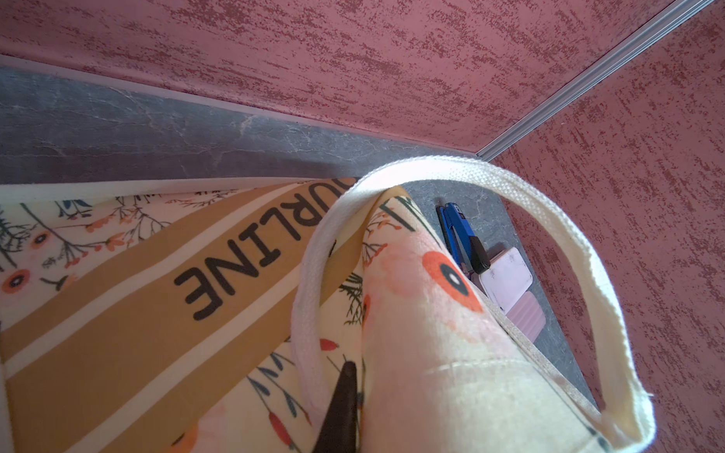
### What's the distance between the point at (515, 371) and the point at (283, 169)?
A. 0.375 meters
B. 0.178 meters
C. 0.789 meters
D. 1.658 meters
A.

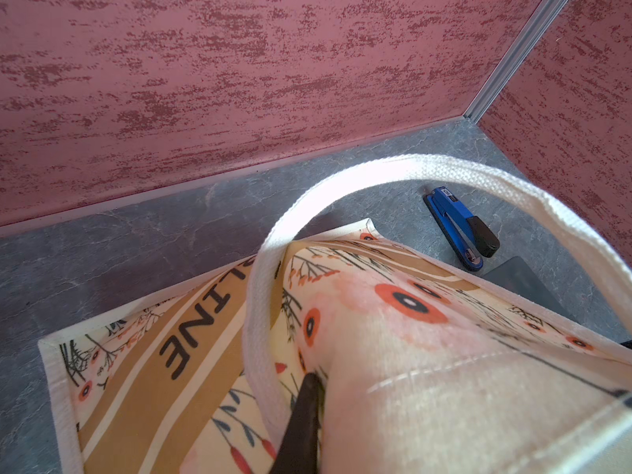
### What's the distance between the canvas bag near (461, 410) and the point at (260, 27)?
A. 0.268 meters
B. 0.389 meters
B.

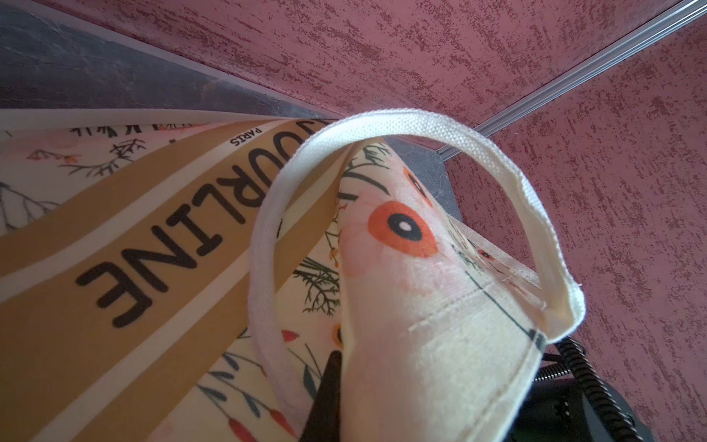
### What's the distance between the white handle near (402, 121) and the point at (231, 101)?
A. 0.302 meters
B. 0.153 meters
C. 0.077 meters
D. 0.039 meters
A.

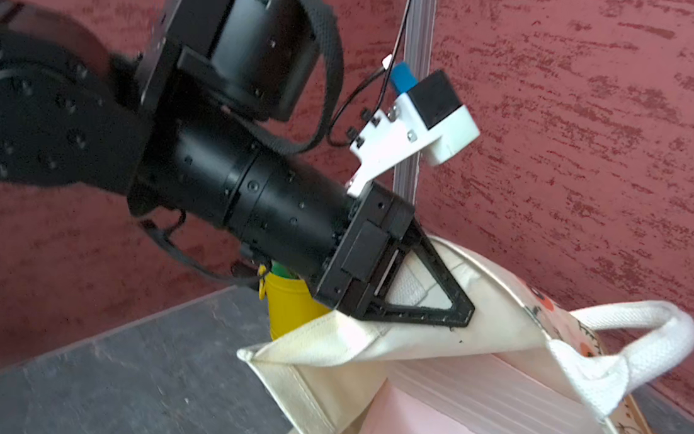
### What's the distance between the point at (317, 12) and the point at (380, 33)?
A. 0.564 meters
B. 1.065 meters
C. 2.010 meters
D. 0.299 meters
A.

